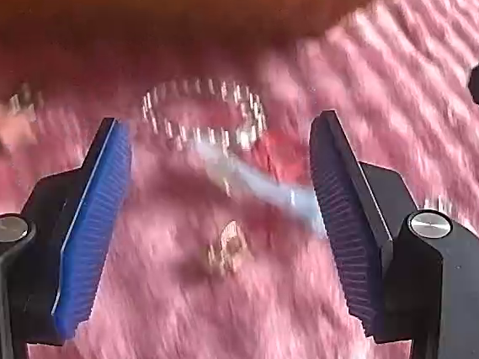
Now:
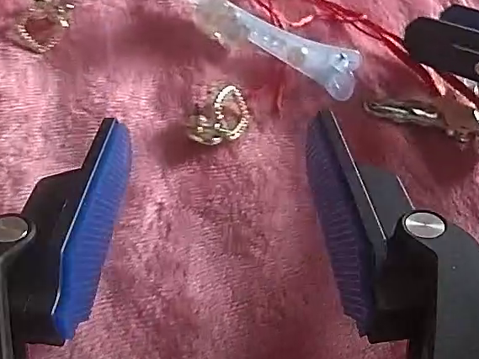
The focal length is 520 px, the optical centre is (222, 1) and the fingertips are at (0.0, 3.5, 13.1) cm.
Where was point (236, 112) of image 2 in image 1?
[238, 246]
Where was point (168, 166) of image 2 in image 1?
[185, 285]
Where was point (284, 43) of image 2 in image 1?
[278, 190]
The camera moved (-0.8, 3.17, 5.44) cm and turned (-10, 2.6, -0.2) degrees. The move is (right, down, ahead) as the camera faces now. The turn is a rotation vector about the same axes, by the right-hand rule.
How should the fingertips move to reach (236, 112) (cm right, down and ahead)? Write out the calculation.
Same point in image 1: (238, 246)
Lens distortion: too large to triangulate
Depth by eye ~ 16.5 cm
Right of the camera = (x - centre x) * depth / focal length = (236 - 222) * 16.5 / 520 = 0.4 cm
Down from the camera = (y - centre y) * depth / focal length = (112 - 1) * 16.5 / 520 = 3.5 cm
From the fingertips = (right, down, depth) - fingertips = (0.4, 3.5, 16.5) - (0.0, 3.5, 13.1) = (0.4, 0.0, 3.4) cm
If I closed now, would that point be between the fingertips? no
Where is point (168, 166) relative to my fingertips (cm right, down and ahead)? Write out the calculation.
Same point in image 1: (185, 285)
Lens distortion: too large to triangulate
Depth by eye ~ 14.4 cm
Right of the camera ~ -1.6 cm
Down from the camera ~ 4.8 cm
From the fingertips = (right, down, depth) - fingertips = (-1.6, 4.8, 14.4) - (0.0, 3.5, 13.1) = (-1.6, 1.3, 1.3) cm
If I closed now, would that point be between the fingertips? maybe
